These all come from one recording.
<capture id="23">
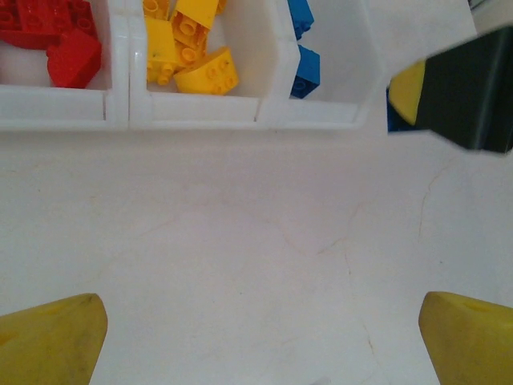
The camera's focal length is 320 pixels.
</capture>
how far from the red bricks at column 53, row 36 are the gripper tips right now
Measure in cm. about 25.2 cm
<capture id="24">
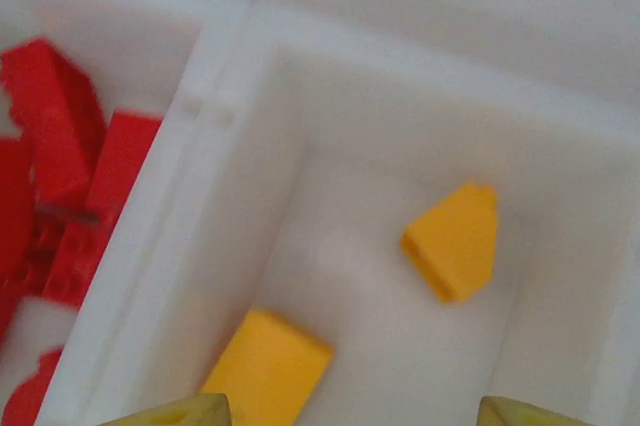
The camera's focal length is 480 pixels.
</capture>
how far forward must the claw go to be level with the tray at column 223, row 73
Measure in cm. about 6.4 cm
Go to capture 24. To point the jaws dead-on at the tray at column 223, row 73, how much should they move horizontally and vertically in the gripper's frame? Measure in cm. 3.5 cm to the left, 5.7 cm up
